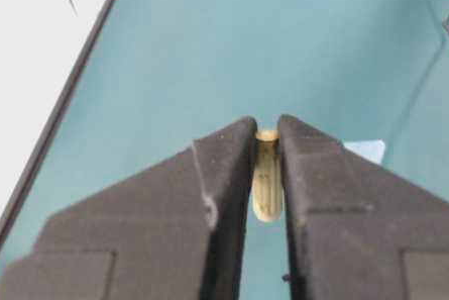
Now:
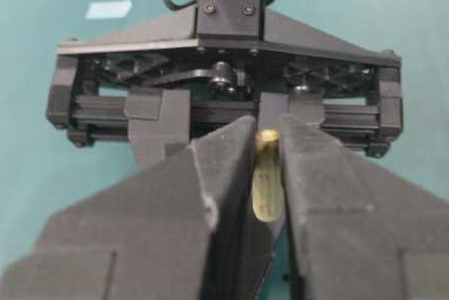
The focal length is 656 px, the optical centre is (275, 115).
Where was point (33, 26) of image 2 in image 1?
hidden
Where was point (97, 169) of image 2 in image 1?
out of view
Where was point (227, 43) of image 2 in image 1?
out of view
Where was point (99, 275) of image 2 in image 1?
on the gripper
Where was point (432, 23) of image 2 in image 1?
out of view
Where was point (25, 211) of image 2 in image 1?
out of view
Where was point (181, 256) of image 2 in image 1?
on the gripper
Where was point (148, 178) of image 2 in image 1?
on the gripper
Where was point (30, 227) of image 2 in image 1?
out of view
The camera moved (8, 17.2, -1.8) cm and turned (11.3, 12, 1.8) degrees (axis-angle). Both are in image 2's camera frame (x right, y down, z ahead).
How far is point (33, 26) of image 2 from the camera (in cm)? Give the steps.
Match in image 1: hidden, so can't triangulate
Depth by eye ≈ 41.9 cm
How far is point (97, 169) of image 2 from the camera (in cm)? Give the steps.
Match in image 1: out of view, so can't triangulate
Depth by eye ≈ 32.9 cm
